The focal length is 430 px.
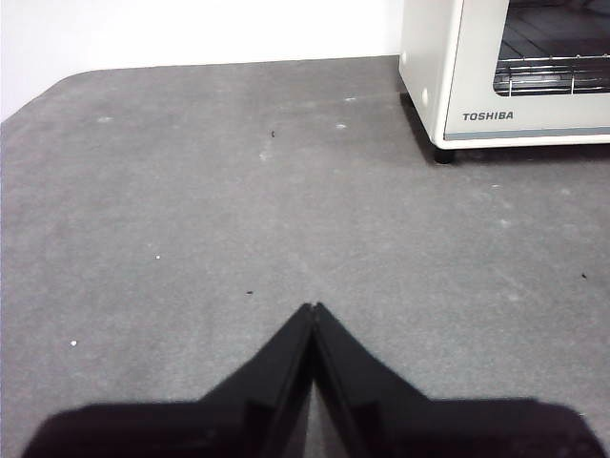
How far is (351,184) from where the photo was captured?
384 millimetres

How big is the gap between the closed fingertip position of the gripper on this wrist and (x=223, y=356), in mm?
129

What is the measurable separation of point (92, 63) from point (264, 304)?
23.16 inches

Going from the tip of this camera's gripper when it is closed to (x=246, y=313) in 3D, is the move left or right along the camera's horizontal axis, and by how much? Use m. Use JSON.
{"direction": "left", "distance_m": 0.041}

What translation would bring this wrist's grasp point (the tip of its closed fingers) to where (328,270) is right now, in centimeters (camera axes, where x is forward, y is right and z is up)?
(16.4, 1.1, -0.1)

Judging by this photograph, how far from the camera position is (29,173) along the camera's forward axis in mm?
421

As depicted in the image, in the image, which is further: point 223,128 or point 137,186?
point 223,128

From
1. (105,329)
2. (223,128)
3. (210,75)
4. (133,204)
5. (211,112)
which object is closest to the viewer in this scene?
(105,329)

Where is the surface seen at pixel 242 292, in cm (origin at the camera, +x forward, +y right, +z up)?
(28.2, -4.5, -4.1)

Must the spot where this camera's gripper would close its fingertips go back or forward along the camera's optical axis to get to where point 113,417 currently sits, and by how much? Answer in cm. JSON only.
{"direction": "back", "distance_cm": 7.7}

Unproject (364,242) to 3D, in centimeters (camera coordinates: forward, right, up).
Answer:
(31.9, 3.9, -1.0)

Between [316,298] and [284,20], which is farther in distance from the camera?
[284,20]

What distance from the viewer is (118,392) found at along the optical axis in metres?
0.227

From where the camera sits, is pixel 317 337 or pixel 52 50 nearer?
pixel 317 337

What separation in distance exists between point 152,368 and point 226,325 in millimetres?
46

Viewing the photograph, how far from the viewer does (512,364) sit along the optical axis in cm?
23.2

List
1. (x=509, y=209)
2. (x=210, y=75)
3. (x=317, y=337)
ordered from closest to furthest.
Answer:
(x=317, y=337) < (x=509, y=209) < (x=210, y=75)

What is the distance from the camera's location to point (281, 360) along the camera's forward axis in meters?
0.094

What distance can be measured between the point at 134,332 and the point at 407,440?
0.240 m

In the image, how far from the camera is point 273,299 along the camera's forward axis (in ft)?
0.907

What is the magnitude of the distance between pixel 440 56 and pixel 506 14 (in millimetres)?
54

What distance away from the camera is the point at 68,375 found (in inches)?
9.32

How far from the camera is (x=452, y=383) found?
0.737 ft

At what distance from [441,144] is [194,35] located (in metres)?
0.456

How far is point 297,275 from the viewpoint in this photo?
29.3 cm

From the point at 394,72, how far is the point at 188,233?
414mm

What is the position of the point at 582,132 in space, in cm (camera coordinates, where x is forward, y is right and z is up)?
(36.5, 22.7, 8.2)
